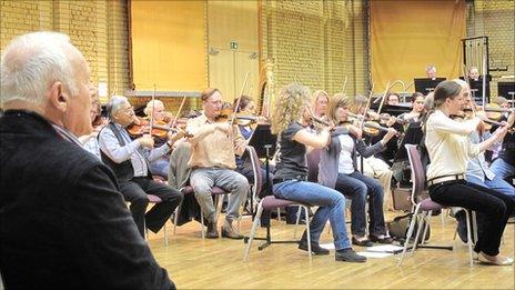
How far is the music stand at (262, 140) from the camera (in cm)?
682.4
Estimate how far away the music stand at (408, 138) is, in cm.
676.2
